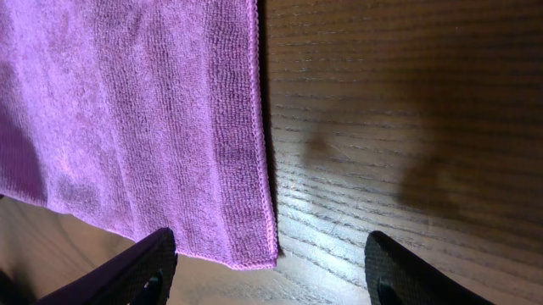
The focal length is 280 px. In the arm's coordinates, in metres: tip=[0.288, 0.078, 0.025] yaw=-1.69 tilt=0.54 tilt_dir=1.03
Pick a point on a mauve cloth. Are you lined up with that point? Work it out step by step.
Mauve cloth: pixel (132, 152)
Where the gripper would land: (308, 212)
Offset right in the image ≈ -0.124 m
Offset up in the image ≈ 0.013 m
Image right, in the arm's axes = (cos(yaw), sin(yaw)) = (cos(-1.69), sin(-1.69)) = (-0.119, -0.993)
Image up, in the arm's axes = (-sin(yaw), cos(yaw)) = (0.993, -0.119)
Move = offset right * image right + offset up * image up = -0.124 * (-0.119, -0.993) + 0.013 * (0.993, -0.119) = (0.028, 0.122) m
Target = tip + move = (0.288, 0.078) + (0.028, 0.122) = (0.316, 0.200) m
Distance to move = sqrt(0.028^2 + 0.122^2) = 0.125 m
Lined up (within 0.02 m)? 0.125 >= 0.02, so no
